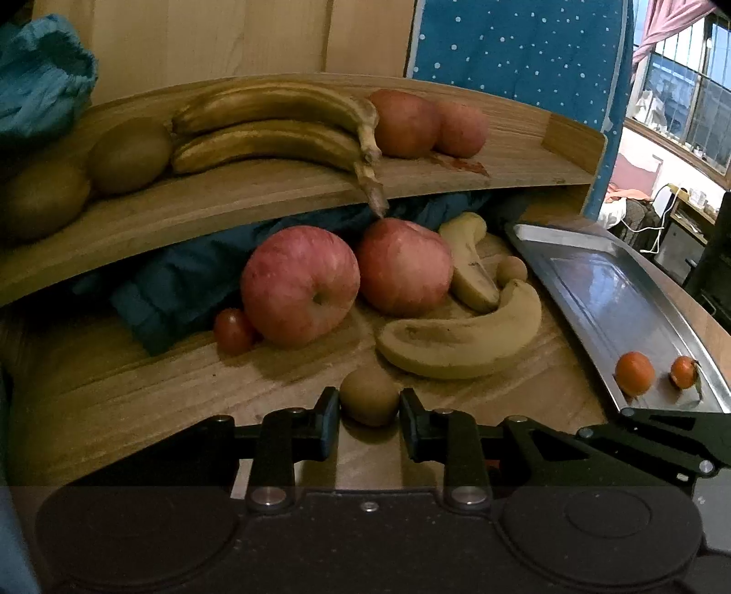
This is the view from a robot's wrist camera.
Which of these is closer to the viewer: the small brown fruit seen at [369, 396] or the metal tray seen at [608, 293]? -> The closer one is the small brown fruit.
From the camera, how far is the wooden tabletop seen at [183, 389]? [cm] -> About 16.3 cm from the camera.
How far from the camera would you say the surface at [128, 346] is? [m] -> The depth is 0.175 m.
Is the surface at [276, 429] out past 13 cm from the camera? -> no
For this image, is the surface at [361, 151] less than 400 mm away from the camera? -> yes
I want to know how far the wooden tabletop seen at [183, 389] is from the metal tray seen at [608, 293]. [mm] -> It's about 376 mm.
